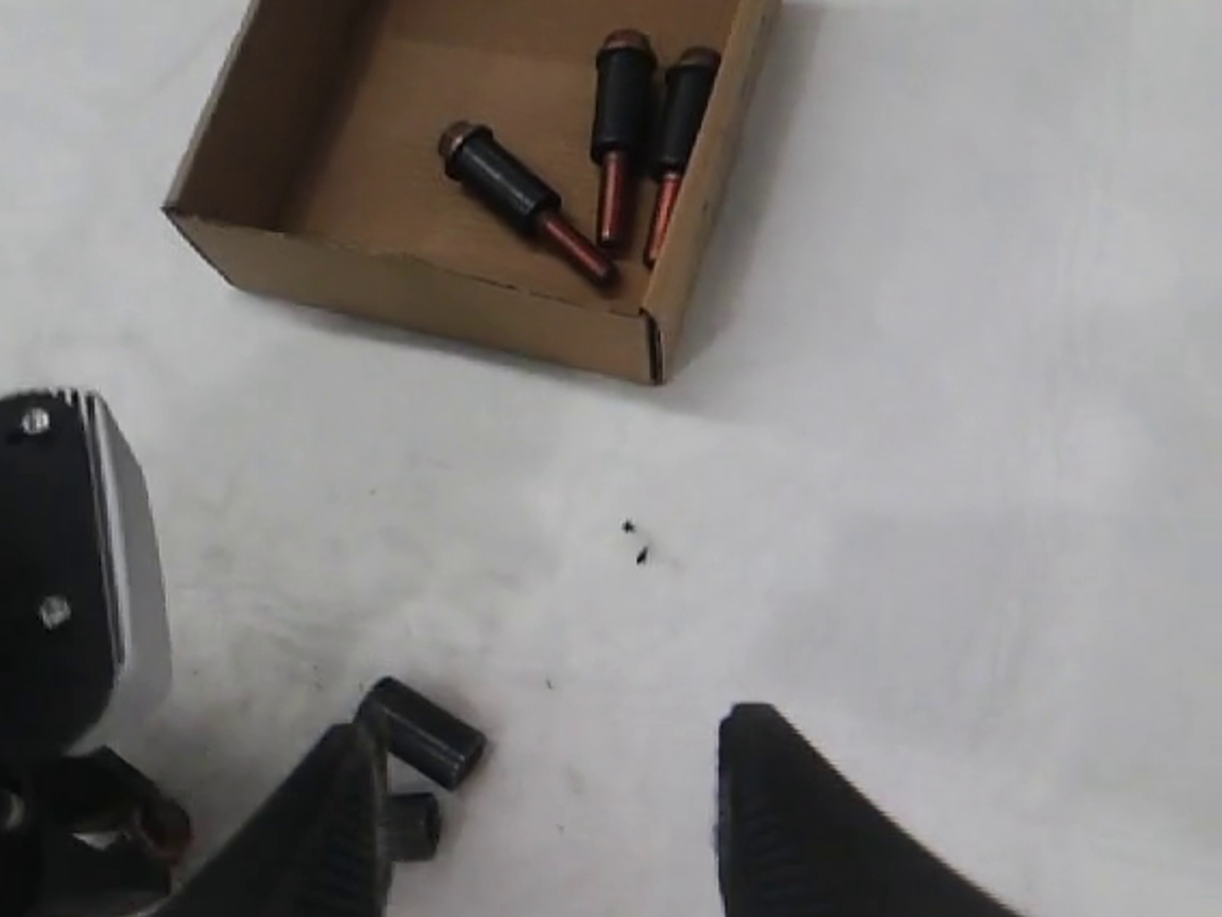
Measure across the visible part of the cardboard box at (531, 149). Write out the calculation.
Actual size ~ 15.3 cm
Edges: (220, 77), (719, 193)
Size in the image = sqrt((719 - 220)**2 + (193 - 77)**2) = 512 px
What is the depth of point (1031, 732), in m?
0.281
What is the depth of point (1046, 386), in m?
0.307
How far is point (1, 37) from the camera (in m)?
0.390
